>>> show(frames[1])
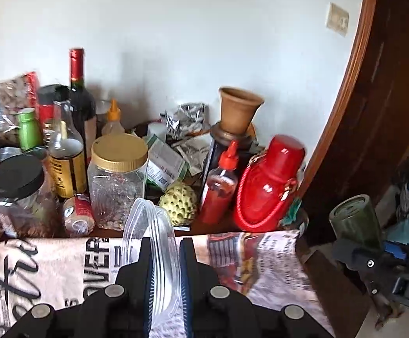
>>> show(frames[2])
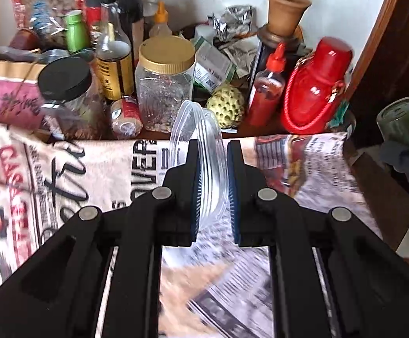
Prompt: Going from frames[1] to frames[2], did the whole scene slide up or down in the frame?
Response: Up.

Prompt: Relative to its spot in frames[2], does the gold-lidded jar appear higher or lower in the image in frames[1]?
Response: Lower.

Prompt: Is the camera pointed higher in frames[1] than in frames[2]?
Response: Yes.

